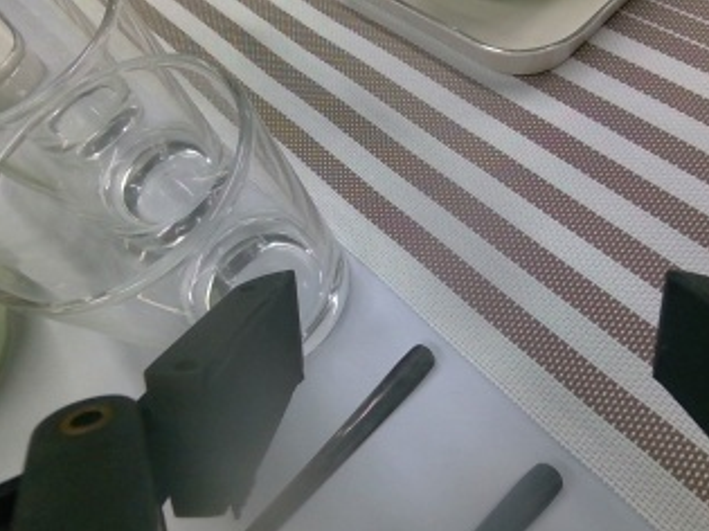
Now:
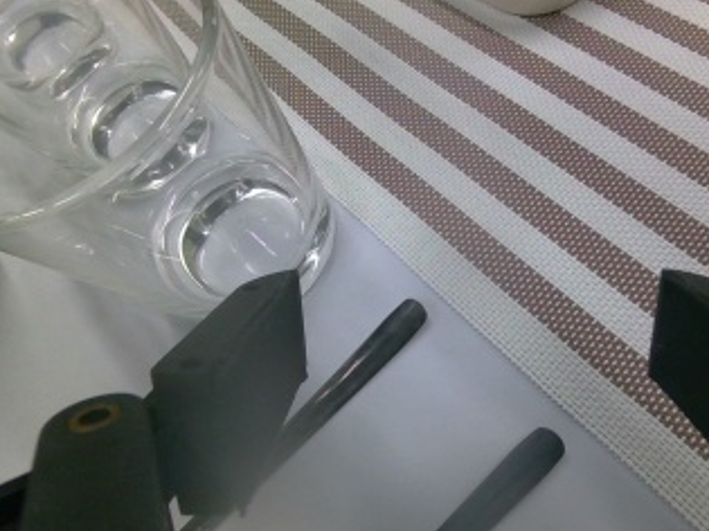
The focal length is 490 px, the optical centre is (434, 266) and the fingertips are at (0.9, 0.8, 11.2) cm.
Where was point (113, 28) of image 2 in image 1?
[139, 93]
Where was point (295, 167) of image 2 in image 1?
[308, 220]
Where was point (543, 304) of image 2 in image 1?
[541, 348]
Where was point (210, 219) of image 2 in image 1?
[234, 271]
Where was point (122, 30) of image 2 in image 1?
[147, 95]
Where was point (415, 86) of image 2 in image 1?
[417, 141]
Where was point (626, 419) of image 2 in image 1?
[619, 454]
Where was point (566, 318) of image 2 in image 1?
[561, 360]
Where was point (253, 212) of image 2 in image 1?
[273, 264]
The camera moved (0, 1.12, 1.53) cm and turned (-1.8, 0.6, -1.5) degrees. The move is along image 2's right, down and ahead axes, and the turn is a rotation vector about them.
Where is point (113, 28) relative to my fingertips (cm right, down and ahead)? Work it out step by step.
Same point in image 1: (139, 93)
Lens distortion: small
With the camera's turn undone = (139, 93) rotated by (1.8, -0.6, 1.5) degrees = (133, 66)
Disparity in y = 66 - 28 = 38 px
Pixels from centre = 66 - 266 = -200 px
Depth = (focal length * move down - pixels from centre * move ahead) / disparity = (490 * 1.12 - (-200) * 1.53) / 38 = (548.8 - (-306)) / 38 = 854.8 / 38 = 22.5 cm
Right of the camera ~ -14.9 cm
Down from the camera ~ -11.1 cm
From the fingertips = (right, down, depth) - fingertips = (-14.9, -11.1, 22.5) - (0.9, 0.8, 11.2) = (-15.8, -11.9, 11.3) cm
If I closed now, would that point be between the fingertips? no
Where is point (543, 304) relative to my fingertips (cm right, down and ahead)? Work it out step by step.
Same point in image 1: (541, 348)
Lens distortion: small
With the camera's turn undone = (541, 348) rotated by (1.8, -0.6, 1.5) degrees = (533, 335)
Disparity in y = 335 - 304 = 31 px
Pixels from centre = 335 - 266 = 69 px
Depth = (focal length * move down - pixels from centre * move ahead) / disparity = (490 * 1.12 - 69 * 1.53) / 31 = (548.8 - 105.57) / 31 = 443.23 / 31 = 14.3 cm
Right of the camera = (x - centre x) * depth / focal length = (543 - 434) * 14.3 / 490 = 3.2 cm
Down from the camera = (y - centre y) * depth / focal length = (304 - 266) * 14.3 / 490 = 1.1 cm
From the fingertips = (right, down, depth) - fingertips = (3.2, 1.1, 14.3) - (0.9, 0.8, 11.2) = (2.3, 0.3, 3.1) cm
If I closed now, would that point be between the fingertips? no
